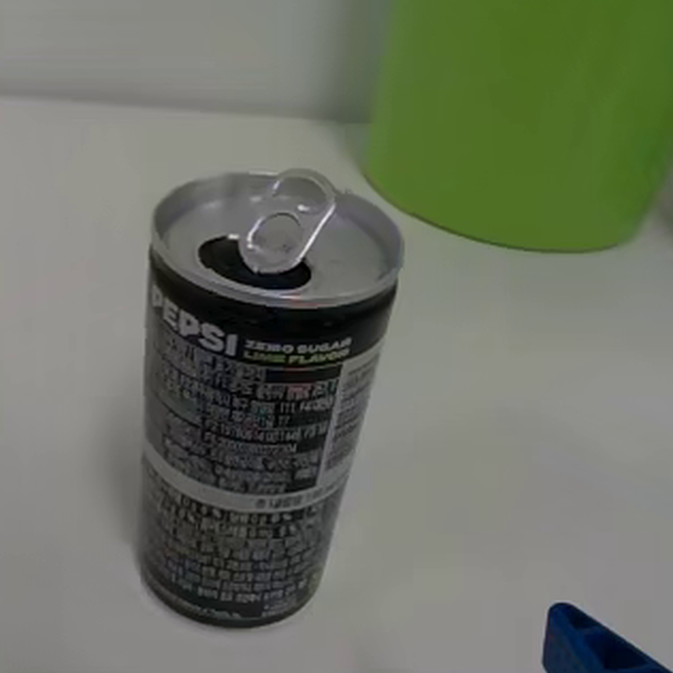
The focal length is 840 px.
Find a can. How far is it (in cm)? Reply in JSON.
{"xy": [265, 333], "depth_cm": 15.7}
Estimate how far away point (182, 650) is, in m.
0.21
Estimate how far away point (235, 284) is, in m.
0.16
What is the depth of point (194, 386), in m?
0.17
